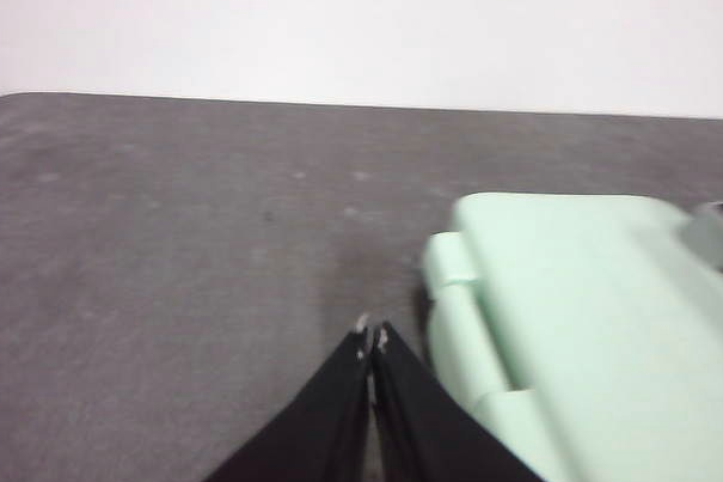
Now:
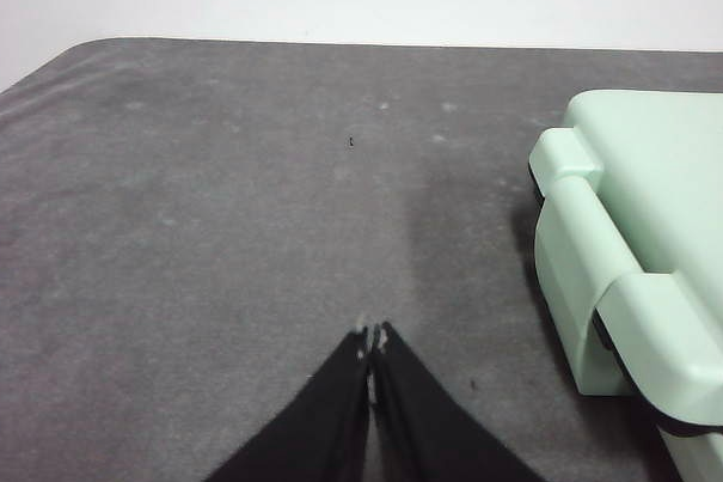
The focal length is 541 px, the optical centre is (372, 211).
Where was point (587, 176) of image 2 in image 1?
[468, 284]
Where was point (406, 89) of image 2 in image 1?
[321, 155]
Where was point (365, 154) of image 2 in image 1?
[281, 231]
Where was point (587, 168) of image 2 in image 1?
[468, 276]
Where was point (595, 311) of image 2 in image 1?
hidden
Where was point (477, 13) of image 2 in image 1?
[387, 78]
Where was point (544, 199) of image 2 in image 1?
[432, 301]
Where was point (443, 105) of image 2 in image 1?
[356, 174]
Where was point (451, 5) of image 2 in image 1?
[363, 70]
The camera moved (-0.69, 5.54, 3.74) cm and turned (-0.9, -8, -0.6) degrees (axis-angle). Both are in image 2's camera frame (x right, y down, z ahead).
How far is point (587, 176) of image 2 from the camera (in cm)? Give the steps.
In image 1: (468, 284)
Lens distortion: small
Without the rotation = (468, 284) rotated by (0.9, 8, 0.6) degrees = (547, 279)
Shift in y = 279 - 176 = 103 px
Pixels from centre = 279 - 211 = 68 px
Depth = (focal length * move down - pixels from centre * move ahead) / shift = (541 * 5.54 - 68 * 3.74) / 103 = (2997.14 - 254.32) / 103 = 2742.82 / 103 = 26.6 cm
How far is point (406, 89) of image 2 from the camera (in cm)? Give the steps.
In image 1: (321, 155)
Lens distortion: small
Without the rotation = (321, 155) rotated by (0.9, 8, 0.6) degrees = (397, 146)
Shift in y = 146 - 89 = 57 px
Pixels from centre = 146 - 211 = -65 px
Depth = (focal length * move down - pixels from centre * move ahead) / shift = (541 * 5.54 - (-65) * 3.74) / 57 = (2997.14 - (-243.1)) / 57 = 3240.24 / 57 = 56.8 cm
